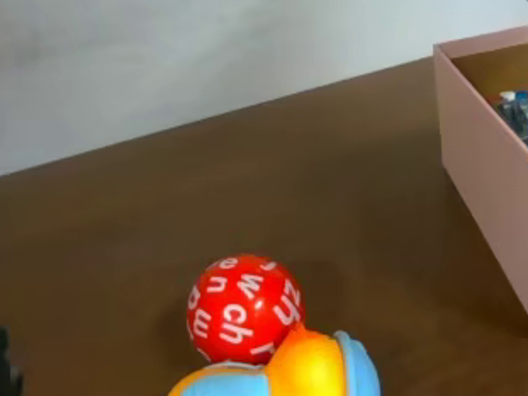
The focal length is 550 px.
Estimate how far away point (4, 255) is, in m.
0.473
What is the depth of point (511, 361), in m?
0.278
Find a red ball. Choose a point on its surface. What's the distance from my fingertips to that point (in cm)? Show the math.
Where the fingertips would meet: at (277, 351), depth ≈ 9.5 cm
Red ball: at (245, 308), depth ≈ 27.4 cm
Ahead = object depth − fingertip depth = 27.4 − 9.5 = 17.9 cm
Right of the fingertips ≈ -1.8 cm
Down from the fingertips ≈ 4.2 cm
Distance = √(ahead² + right² + down²) = √(17.9² + (-1.8)² + 4.2²) = 18.5 cm
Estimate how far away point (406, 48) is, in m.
0.648
